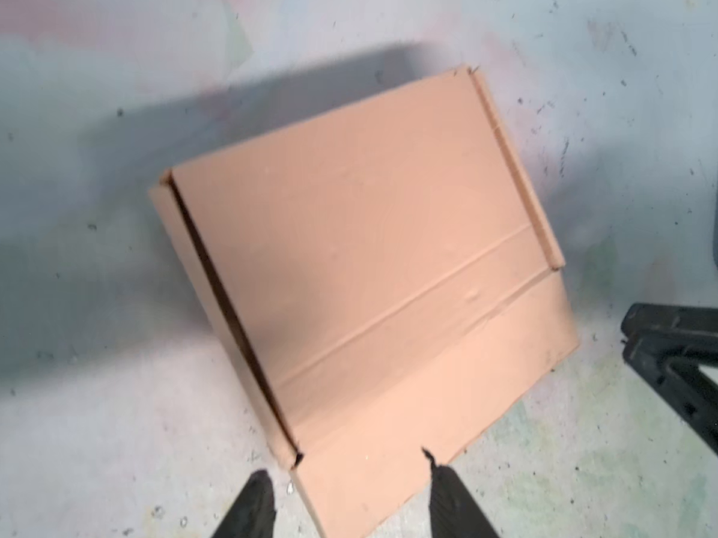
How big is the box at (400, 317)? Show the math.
Physical span ≈ 13.9 cm
Edge pixels: (308, 119), (462, 451)
Span in pixels = √((462 - 308)² + (451 - 119)²) = 366 px
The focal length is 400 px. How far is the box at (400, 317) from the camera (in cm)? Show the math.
Distance = focal length × physical span / span in pixels = 400 × 13.9 / 366 = 15.2 cm
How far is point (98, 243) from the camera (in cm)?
16.3
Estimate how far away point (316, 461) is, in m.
0.14
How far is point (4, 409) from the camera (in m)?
0.14
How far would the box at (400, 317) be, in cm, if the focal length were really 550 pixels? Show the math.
Distance = focal length × physical span / span in pixels = 550 × 13.9 / 366 = 20.9 cm
